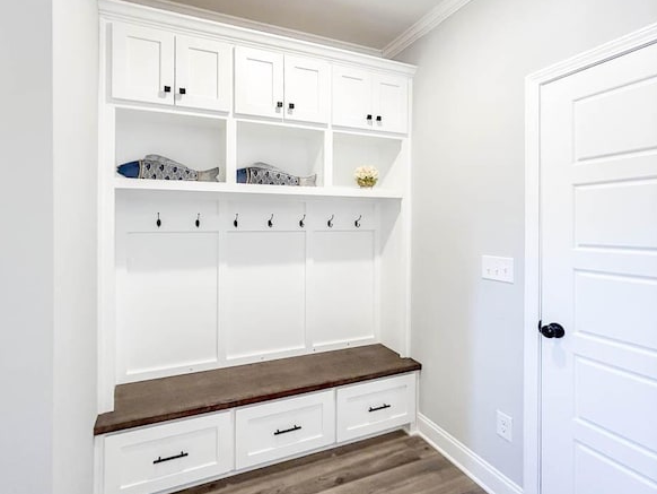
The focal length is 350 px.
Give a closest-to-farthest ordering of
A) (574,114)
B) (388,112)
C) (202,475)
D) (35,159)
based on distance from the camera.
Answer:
(35,159) < (574,114) < (202,475) < (388,112)

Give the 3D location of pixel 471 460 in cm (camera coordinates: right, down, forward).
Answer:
(82, 122, 207)

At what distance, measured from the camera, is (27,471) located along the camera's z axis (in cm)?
98

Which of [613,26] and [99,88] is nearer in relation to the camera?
[613,26]

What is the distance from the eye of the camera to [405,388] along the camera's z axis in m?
2.44

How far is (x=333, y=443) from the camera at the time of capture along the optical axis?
225cm

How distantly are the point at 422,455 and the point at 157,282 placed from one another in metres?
1.97

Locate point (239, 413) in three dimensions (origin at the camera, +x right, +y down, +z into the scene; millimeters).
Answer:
(-490, 913, 1970)

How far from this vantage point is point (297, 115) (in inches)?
84.5

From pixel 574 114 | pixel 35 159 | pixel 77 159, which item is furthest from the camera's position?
pixel 574 114

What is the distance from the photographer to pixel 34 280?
96 centimetres

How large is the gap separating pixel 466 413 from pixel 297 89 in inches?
86.0

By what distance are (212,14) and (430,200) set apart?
1875 millimetres

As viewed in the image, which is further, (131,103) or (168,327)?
(168,327)

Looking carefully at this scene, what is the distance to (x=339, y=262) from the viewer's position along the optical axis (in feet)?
8.86

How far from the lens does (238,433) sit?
1985 mm

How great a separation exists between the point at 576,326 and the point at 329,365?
1.43m

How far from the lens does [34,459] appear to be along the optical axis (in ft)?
3.23

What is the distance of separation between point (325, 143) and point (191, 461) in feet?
6.50

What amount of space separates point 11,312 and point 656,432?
2.14m

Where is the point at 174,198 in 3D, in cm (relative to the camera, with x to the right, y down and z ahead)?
(-96, -31, 219)

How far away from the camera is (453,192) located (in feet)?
7.10

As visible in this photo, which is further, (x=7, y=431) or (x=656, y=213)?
(x=656, y=213)
